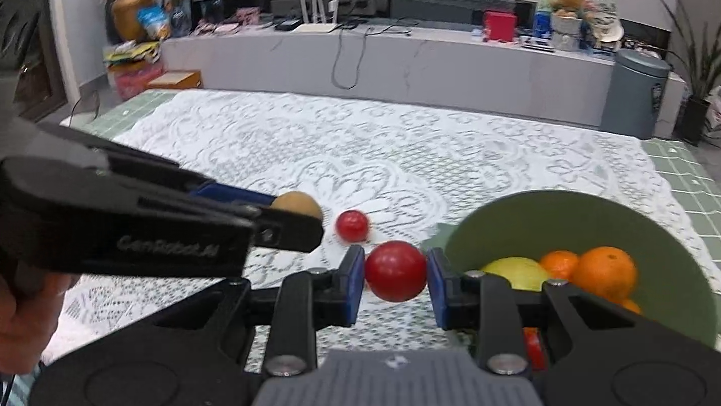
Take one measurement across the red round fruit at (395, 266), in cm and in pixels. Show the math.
True size ≈ 2.5 cm
Edges: (395, 241), (395, 301)
Apparent size = 301 - 241 = 60 px
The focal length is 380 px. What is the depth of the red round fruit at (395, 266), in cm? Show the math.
Depth = focal length × true size / apparent size = 380 × 2.5 / 60 = 15.8 cm
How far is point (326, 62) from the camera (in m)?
1.701
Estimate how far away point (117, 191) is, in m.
0.091
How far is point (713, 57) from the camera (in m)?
1.274
